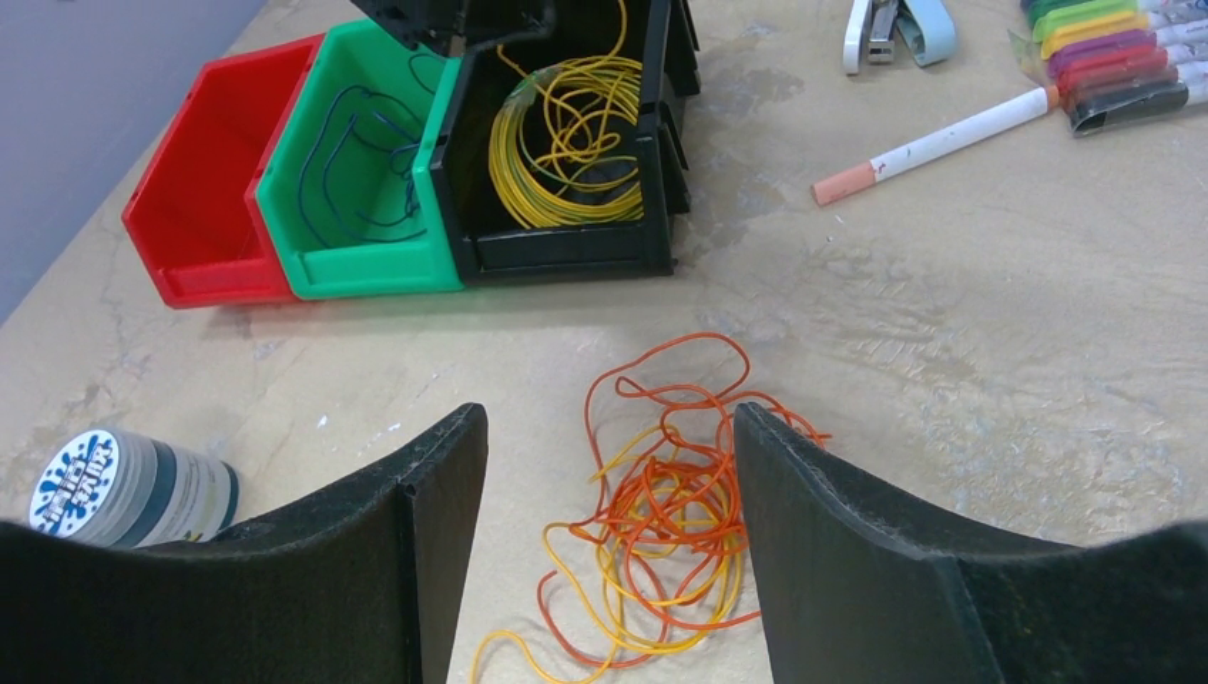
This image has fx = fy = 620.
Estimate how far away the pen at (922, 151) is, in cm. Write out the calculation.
Actual size ≈ 12.4 cm
Edge pixels: (815, 197), (1058, 93)
Apparent size = sqrt((1058 - 815)^2 + (197 - 93)^2) = 264 px
Distance = focal length * actual size / apparent size = 620 * 12.4 / 264 = 29.1 cm
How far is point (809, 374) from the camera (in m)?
0.287
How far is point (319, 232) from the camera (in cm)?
38.6
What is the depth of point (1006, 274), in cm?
27.7
